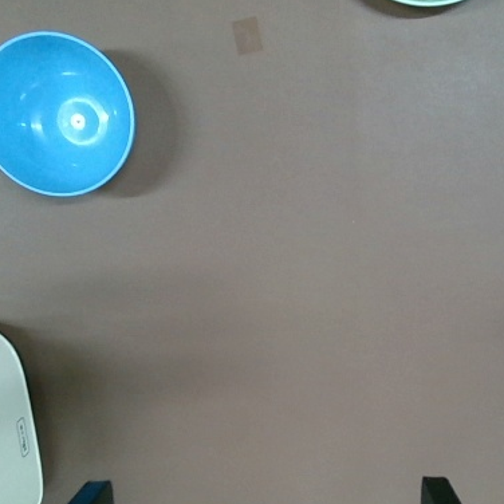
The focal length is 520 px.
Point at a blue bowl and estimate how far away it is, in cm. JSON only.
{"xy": [52, 102], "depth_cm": 47.8}
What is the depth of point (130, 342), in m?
0.548
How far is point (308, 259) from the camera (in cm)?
53.3
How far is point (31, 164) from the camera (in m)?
0.473
